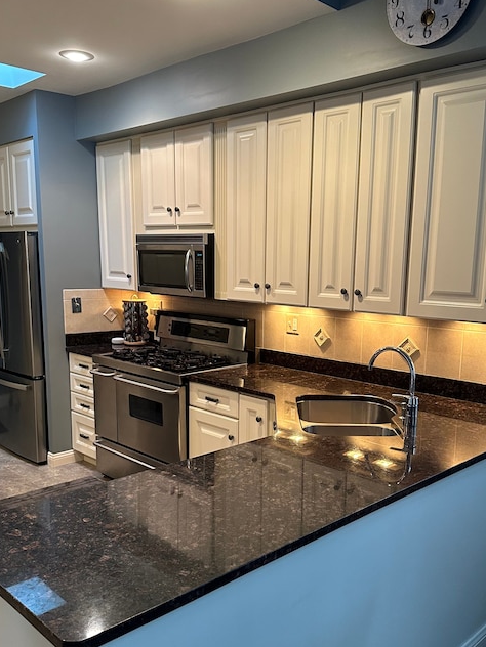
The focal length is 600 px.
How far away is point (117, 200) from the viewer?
14.0ft

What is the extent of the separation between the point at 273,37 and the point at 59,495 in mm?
2301

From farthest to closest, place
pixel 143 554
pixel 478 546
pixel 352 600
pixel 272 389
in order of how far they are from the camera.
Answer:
pixel 272 389 → pixel 478 546 → pixel 352 600 → pixel 143 554

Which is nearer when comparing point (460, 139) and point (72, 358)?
point (460, 139)

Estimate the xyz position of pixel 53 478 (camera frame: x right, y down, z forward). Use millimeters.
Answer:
(-1302, 1074, 4130)

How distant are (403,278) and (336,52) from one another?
1.01m

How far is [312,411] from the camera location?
2849 mm

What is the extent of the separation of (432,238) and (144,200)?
2131 millimetres

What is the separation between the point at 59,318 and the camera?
169 inches

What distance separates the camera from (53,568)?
124 cm

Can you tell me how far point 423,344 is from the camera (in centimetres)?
291

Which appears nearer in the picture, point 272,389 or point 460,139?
point 460,139

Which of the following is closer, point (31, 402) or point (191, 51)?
point (191, 51)

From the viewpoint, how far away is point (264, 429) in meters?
2.89

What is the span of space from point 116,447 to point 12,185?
6.73 feet

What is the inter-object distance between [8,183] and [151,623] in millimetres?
3998

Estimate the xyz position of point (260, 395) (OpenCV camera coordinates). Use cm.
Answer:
(9, 35, 290)

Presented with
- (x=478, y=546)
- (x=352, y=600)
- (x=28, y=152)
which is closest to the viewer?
(x=352, y=600)

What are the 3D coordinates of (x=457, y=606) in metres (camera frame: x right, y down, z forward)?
(0.78, 1.03, 2.08)

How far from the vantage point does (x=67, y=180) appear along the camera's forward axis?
4.27 meters

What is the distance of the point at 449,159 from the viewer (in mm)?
2400

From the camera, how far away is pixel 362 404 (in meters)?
2.83

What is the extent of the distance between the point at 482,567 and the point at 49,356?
10.3ft
